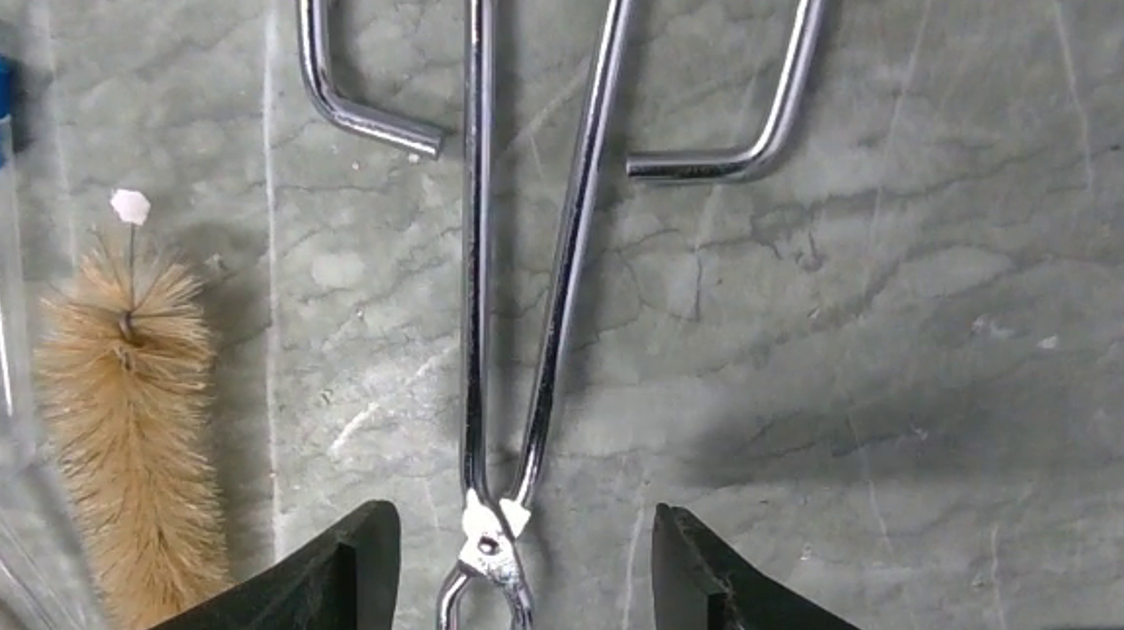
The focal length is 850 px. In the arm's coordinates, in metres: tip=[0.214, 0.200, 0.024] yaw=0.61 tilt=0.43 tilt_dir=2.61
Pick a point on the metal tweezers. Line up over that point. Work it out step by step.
Metal tweezers: at (492, 513)
Going straight down, the gripper lands at: (545, 477)
Offset right in the image ~ -0.011 m
Offset up in the image ~ -0.009 m
Image right, in the arm's axes = (cos(yaw), sin(yaw)) = (cos(0.61), sin(0.61)) = (0.820, 0.573)
Image up, in the arm's axes = (-sin(yaw), cos(yaw)) = (-0.573, 0.820)
Move = offset right * image right + offset up * image up = -0.011 * (0.820, 0.573) + (-0.009) * (-0.573, 0.820) = (-0.004, -0.014) m
Target = tip + move = (0.214, 0.200) + (-0.004, -0.014) = (0.210, 0.186) m
Length of the move = sqrt((-0.004)**2 + (-0.014)**2) = 0.015 m
Lined up already (within 0.02 m)? 0.015 < 0.02, so yes
